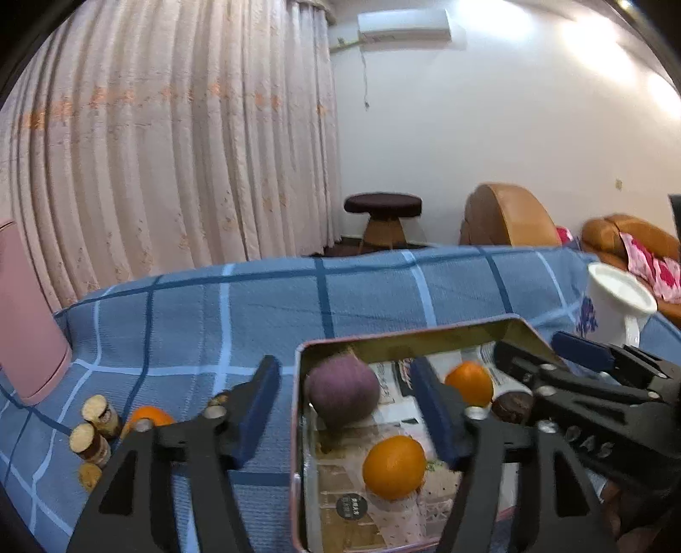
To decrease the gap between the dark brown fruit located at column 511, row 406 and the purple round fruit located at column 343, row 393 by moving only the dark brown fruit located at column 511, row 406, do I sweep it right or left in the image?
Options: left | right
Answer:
left
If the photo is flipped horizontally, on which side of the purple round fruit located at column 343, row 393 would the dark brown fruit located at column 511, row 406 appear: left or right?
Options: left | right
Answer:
left
